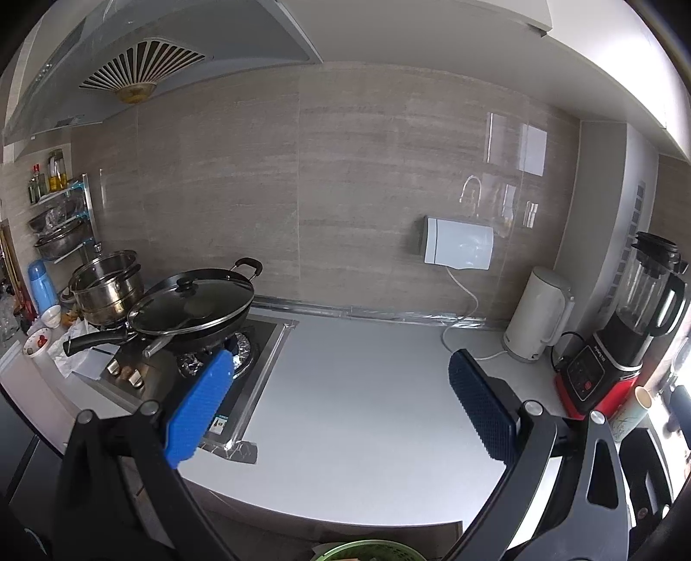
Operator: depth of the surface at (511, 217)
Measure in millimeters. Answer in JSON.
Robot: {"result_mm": 599}
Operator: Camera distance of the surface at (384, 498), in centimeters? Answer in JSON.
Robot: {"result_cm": 33.6}
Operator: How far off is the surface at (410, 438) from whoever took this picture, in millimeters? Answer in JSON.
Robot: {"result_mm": 448}
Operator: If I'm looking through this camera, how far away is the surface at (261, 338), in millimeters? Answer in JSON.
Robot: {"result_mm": 687}
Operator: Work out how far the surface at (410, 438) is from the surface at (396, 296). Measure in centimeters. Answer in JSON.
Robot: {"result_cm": 41.4}
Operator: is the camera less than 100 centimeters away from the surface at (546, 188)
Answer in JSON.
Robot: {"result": true}
